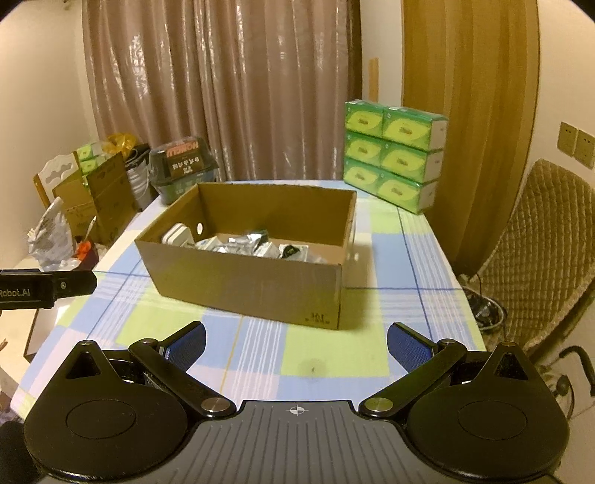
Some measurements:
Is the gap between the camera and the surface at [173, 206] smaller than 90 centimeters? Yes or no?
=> yes
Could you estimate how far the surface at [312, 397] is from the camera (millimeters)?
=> It's 312 millimeters away.
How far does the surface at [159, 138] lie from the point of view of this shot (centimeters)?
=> It's roughly 149.9 centimeters from the lens.
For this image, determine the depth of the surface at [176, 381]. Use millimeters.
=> Close to 64 millimeters.
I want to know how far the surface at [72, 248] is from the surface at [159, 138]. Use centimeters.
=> About 90.8 centimeters.
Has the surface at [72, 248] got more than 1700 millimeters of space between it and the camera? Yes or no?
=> no
